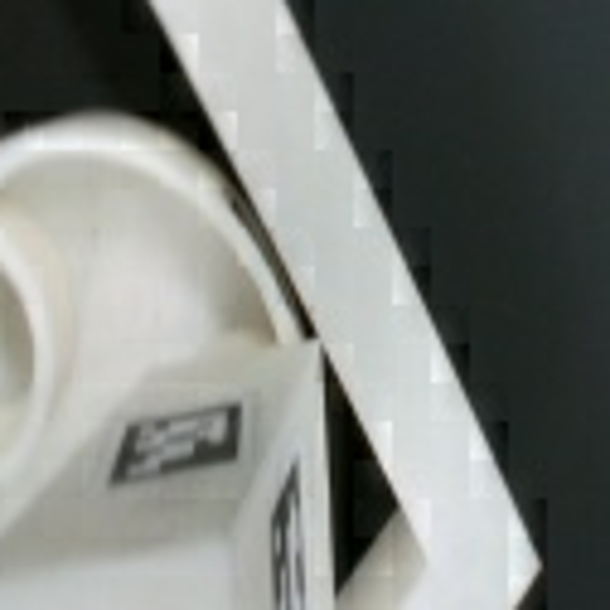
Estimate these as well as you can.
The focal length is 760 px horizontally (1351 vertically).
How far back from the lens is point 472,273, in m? around 0.199 metres
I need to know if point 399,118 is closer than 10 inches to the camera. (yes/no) yes
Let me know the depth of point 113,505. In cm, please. around 11.9 centimetres
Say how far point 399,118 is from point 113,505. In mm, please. around 102 millimetres
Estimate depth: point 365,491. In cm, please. around 20.1 centimetres
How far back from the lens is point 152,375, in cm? around 17.5 centimetres
